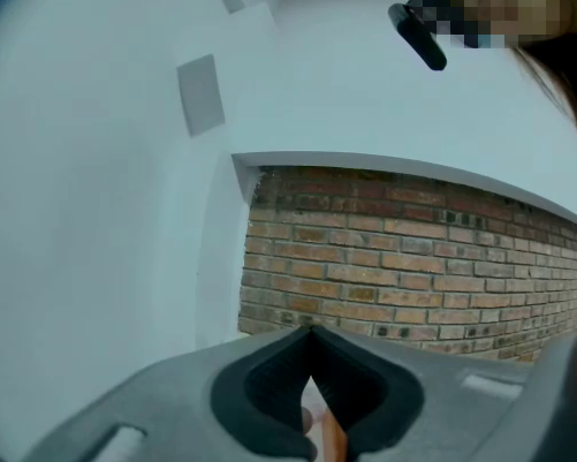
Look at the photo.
Which object has the greater depth, the spot at pixel (x=235, y=160) or the spot at pixel (x=152, y=271)?
Answer:
spot at pixel (x=235, y=160)
How far is the spot at pixel (x=416, y=95) away from the spot at pixel (x=235, y=160)? (in centimeters) Number only.
Answer:
65.1
What's the distance to the spot at pixel (x=446, y=112) from the camera position? (in centimeters) Number only.
Answer:
37.7
